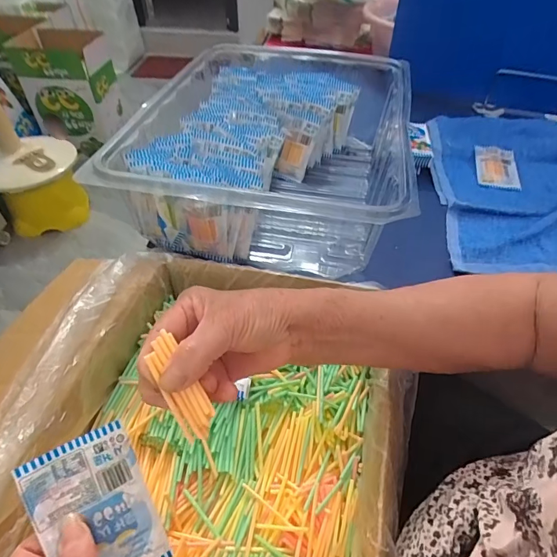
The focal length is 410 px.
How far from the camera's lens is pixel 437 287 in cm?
33.7

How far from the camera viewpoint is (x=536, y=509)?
8.91 inches

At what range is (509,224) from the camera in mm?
578

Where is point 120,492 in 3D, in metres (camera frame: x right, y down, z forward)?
(-0.104, 0.141, 0.268)

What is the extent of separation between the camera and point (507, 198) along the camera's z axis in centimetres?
63.0

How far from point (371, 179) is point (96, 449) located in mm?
556

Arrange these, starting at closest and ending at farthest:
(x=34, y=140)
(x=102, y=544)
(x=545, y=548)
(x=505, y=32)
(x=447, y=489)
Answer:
(x=545, y=548), (x=102, y=544), (x=447, y=489), (x=505, y=32), (x=34, y=140)

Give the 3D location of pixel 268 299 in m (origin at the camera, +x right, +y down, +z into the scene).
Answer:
(-0.007, 0.015, 0.290)

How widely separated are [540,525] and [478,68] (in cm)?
93.5

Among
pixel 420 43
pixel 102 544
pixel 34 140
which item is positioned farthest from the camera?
pixel 34 140

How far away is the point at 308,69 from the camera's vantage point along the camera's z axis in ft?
2.431

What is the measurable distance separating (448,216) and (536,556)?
455 mm

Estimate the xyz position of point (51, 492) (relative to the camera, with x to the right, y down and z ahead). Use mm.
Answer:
(-142, 134, 255)

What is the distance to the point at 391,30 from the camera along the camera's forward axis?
96.9 cm

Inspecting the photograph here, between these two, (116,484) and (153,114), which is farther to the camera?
(153,114)

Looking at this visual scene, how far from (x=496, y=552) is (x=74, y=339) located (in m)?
0.348

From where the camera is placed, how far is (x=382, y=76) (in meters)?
0.754

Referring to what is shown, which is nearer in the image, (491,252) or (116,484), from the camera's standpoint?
(116,484)

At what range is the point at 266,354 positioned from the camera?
0.959ft

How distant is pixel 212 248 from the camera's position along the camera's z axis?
507mm

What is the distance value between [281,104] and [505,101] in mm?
537

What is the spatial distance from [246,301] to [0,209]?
1.541 metres

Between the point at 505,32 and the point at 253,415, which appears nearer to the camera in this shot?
the point at 253,415
